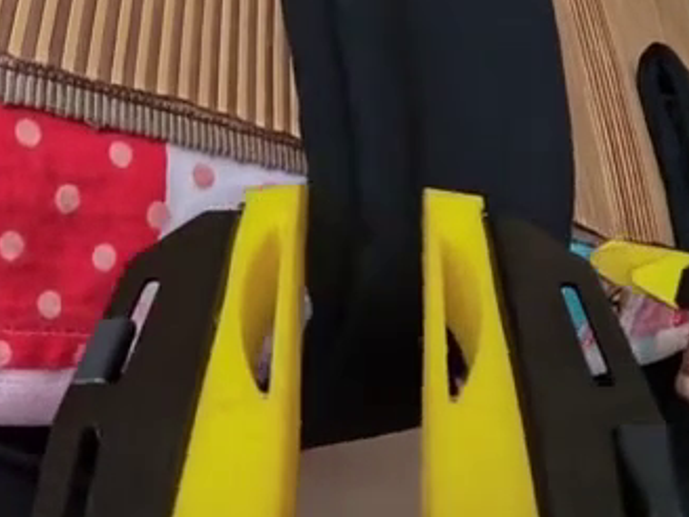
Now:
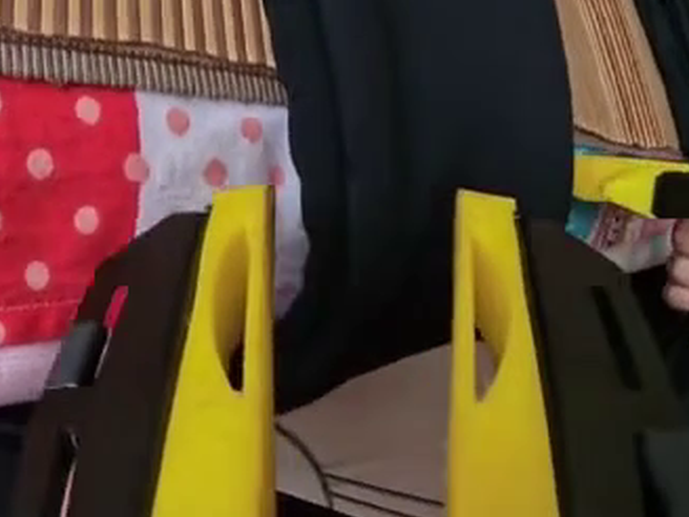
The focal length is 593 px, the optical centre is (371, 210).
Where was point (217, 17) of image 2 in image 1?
[250, 85]
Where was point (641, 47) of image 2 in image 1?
[646, 151]
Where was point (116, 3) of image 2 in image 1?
[158, 58]
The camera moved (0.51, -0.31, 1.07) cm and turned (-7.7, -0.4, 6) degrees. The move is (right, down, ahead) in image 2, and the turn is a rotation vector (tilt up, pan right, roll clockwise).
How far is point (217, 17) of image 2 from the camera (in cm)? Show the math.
Same point in image 1: (250, 85)
Lens distortion: too large to triangulate
Depth ≈ 23.1 cm
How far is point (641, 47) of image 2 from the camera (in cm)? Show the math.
Same point in image 1: (646, 151)
Lens distortion: too large to triangulate
Depth ≈ 65.9 cm
